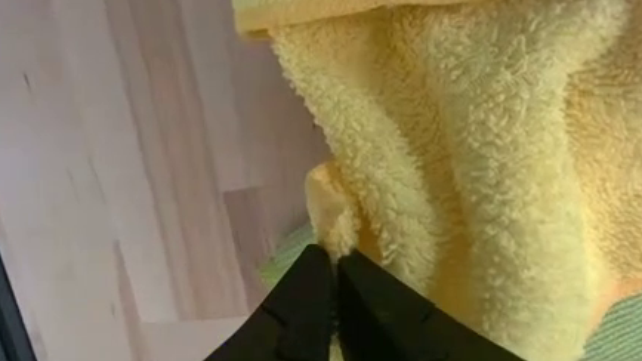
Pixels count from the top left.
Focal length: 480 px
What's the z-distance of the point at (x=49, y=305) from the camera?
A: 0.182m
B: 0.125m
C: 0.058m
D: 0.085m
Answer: A
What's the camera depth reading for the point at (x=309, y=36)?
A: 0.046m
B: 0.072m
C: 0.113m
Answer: C
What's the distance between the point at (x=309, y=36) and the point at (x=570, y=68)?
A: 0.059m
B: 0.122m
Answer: A
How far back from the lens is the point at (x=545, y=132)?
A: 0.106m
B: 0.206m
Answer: A
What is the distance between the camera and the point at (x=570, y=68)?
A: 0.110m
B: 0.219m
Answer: A
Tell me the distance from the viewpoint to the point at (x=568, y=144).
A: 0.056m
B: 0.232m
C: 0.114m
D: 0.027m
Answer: C
